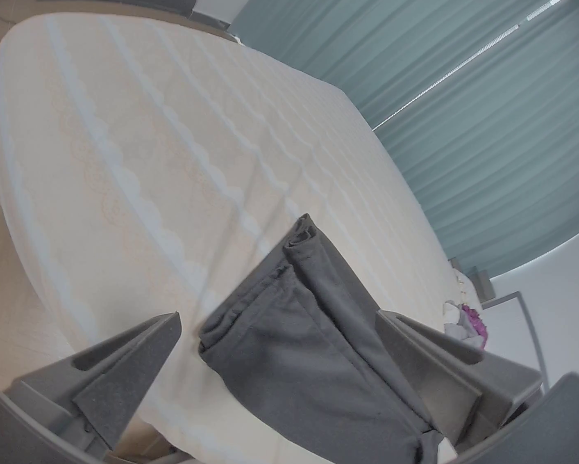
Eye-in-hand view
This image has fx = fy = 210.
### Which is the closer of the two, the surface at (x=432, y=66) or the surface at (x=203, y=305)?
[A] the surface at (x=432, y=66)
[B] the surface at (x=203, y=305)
B

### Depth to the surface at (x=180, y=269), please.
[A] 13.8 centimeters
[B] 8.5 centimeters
A

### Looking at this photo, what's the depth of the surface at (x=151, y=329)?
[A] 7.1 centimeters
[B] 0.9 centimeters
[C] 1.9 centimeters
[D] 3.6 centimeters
A

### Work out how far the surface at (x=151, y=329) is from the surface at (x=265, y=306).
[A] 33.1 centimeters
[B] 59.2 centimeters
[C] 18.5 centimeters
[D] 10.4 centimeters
D

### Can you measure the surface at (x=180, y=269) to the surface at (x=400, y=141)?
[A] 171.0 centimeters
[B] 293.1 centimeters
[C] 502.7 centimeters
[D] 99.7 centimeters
A

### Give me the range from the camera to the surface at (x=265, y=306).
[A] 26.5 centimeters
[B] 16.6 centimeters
B

